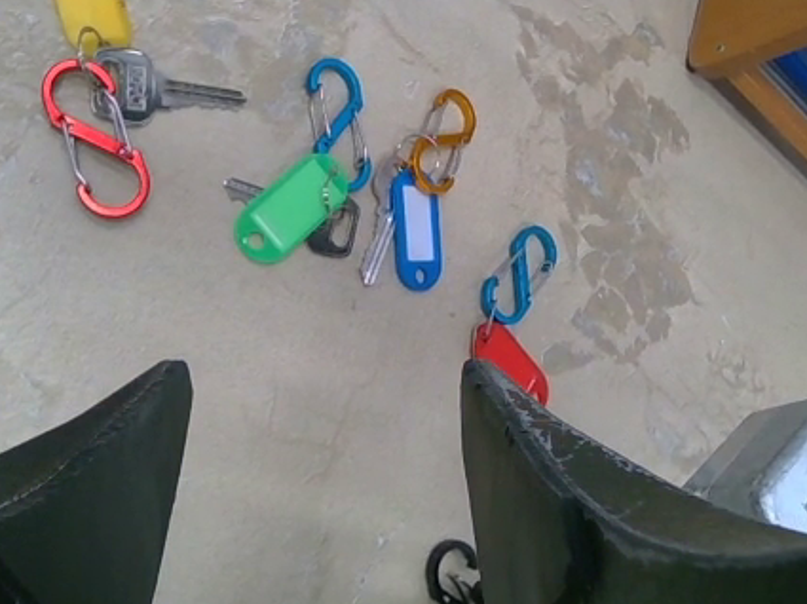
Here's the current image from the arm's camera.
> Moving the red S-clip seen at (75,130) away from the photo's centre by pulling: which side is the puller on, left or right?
Left
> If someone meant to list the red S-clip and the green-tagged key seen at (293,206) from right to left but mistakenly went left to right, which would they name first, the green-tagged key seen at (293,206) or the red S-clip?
The red S-clip
